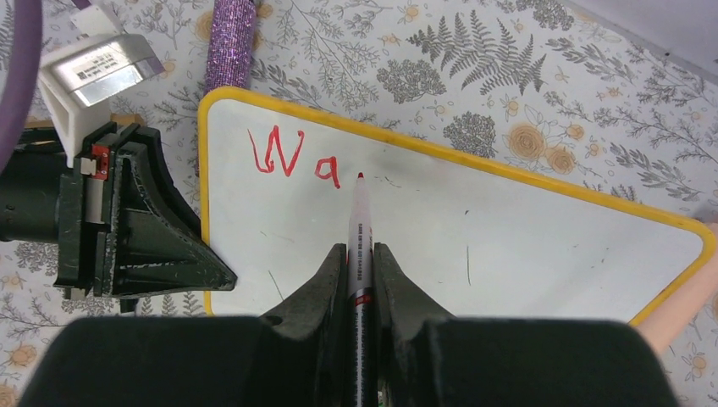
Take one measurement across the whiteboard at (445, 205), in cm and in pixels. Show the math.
Actual size ≈ 27.2 cm
Endpoints: (202, 200), (658, 210)
Size in pixels = √((658 − 202)² + (210 − 200)²) = 456 px
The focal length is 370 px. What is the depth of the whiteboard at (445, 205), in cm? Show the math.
Depth = focal length × actual size / size in pixels = 370 × 27.2 / 456 = 22.1 cm
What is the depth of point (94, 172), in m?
0.197
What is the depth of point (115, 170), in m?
0.206
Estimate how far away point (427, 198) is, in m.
0.215
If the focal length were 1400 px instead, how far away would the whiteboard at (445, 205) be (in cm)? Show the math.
Depth = focal length × actual size / size in pixels = 1400 × 27.2 / 456 = 83.5 cm
